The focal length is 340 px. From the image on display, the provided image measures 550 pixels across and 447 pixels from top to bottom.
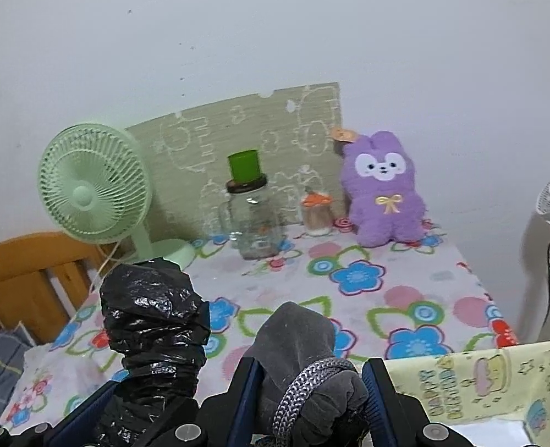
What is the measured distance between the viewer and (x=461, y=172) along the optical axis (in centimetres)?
64.3

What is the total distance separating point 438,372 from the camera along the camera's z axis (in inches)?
7.91

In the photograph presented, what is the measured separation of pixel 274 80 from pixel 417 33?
11.54 inches

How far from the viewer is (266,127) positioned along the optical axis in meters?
0.652

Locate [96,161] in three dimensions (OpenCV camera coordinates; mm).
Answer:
(-272, -103, 464)

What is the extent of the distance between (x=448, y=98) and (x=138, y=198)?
602mm

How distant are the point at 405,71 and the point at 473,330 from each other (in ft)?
1.613

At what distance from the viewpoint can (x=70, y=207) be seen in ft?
1.599

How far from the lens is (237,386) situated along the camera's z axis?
93 mm

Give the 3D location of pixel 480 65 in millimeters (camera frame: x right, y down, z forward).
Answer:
(401, -346, 548)

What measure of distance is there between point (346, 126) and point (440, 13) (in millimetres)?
318

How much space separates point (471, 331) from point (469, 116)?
0.473 metres

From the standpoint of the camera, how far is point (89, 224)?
506mm

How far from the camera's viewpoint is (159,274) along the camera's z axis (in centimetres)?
14.6

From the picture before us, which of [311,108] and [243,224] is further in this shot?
[311,108]

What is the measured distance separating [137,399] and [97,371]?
344 mm

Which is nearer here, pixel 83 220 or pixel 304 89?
pixel 83 220

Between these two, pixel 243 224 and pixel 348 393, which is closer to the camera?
pixel 348 393

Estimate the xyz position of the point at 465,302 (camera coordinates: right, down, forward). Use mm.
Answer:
(248, 97, 384)

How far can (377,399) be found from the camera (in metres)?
0.084

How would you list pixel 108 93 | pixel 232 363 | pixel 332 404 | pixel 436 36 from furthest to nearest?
pixel 108 93, pixel 436 36, pixel 232 363, pixel 332 404

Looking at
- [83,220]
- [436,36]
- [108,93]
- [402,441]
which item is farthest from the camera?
[108,93]

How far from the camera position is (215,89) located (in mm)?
629
